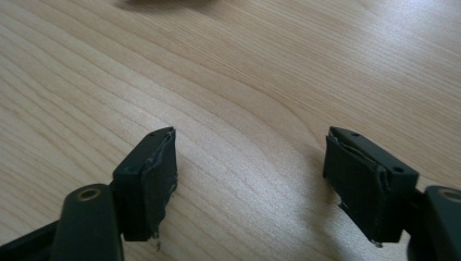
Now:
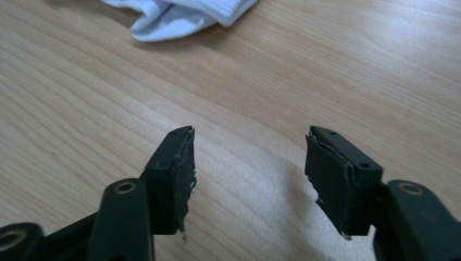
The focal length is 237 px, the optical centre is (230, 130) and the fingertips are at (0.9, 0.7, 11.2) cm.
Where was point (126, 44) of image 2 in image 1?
[106, 3]
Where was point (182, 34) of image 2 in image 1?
out of view
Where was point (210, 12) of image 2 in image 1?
out of view
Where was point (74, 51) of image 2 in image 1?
[47, 8]
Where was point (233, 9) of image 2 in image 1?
out of view
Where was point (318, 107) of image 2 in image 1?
[321, 77]
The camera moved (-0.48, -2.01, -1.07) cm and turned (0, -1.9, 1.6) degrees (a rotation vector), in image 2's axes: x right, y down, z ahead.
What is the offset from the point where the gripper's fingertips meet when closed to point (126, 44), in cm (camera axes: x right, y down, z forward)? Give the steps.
Same point in image 1: (106, 3)
Lens distortion: small
Corrected for the turn = (106, 3) rotated by (0, 1.9, -1.6) degrees = (112, 8)
Parallax in y = 8 - 44 = -36 px
Pixels from centre = 8 - 130 = -122 px
Depth = (focal length · move down - pixels from centre · move ahead) / parallax = (237 · (-2.01) - (-122) · (-1.07)) / (-36) = (-476.37 - 130.54) / (-36) = -606.91 / (-36) = 16.9 cm
Right of the camera = (x - centre x) · depth / focal length = (126 - 230) · 16.9 / 237 = -7.4 cm
Down from the camera = (y - centre y) · depth / focal length = (44 - 130) · 16.9 / 237 = -6.1 cm
From the fingertips = (right, down, depth) - fingertips = (-7.4, -6.1, 16.9) - (0.9, 0.7, 11.2) = (-8.3, -6.8, 5.7) cm
Between the fingers? no
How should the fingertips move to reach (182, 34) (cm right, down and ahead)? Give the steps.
Same point in image 1: out of view, so can't triangulate
Depth by eye ≈ 15.9 cm
Right of the camera = (x - centre x) · depth / focal length = (182 - 230) · 15.9 / 237 = -3.2 cm
Down from the camera = (y - centre y) · depth / focal length = (34 - 130) · 15.9 / 237 = -6.4 cm
From the fingertips = (right, down, depth) - fingertips = (-3.2, -6.4, 15.9) - (0.9, 0.7, 11.2) = (-4.1, -7.1, 4.7) cm
Between the fingers? no
